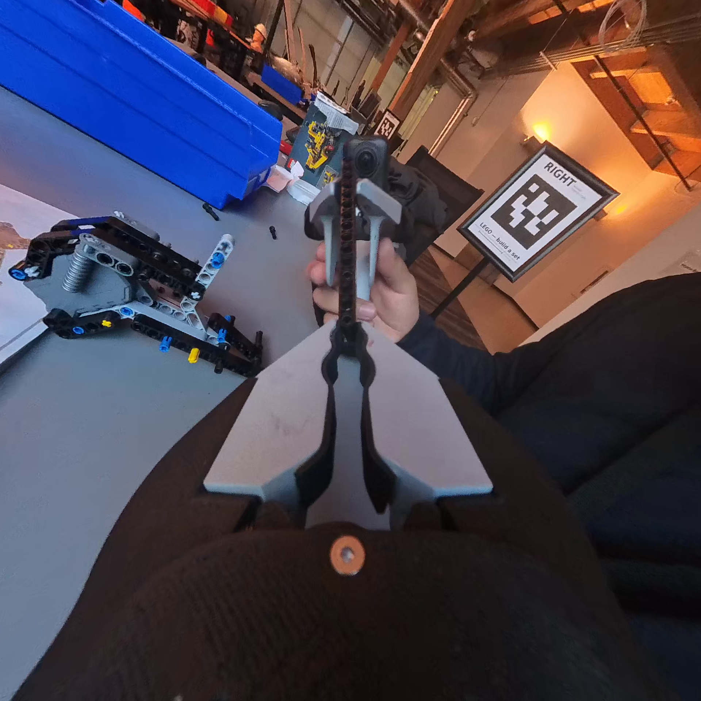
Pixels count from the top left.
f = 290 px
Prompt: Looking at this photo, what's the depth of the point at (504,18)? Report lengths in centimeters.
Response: Its depth is about 429.4 cm.

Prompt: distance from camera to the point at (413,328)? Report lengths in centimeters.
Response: The camera is 31.0 cm from the point at (413,328).

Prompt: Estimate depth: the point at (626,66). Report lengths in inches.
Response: I'd say 142.9 in.

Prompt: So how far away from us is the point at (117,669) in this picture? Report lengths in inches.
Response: It's about 1.5 in away.

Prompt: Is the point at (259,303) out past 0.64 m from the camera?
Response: no

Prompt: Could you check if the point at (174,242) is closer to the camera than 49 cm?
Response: yes

